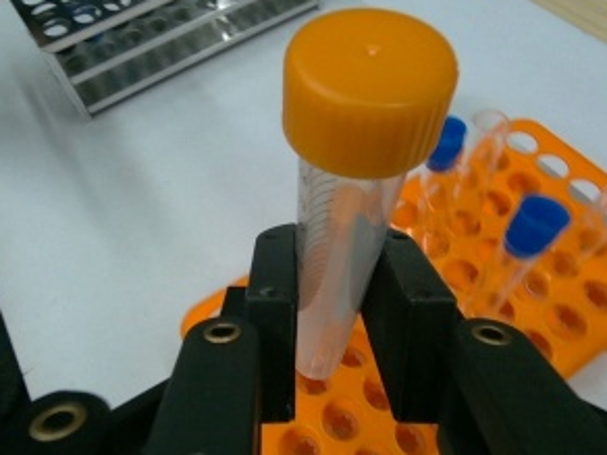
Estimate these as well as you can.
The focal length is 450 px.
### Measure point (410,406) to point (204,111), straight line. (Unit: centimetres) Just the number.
32.9

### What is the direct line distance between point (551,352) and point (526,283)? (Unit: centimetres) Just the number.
3.5

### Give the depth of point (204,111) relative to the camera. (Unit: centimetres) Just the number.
36.5

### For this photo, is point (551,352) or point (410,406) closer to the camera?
point (410,406)

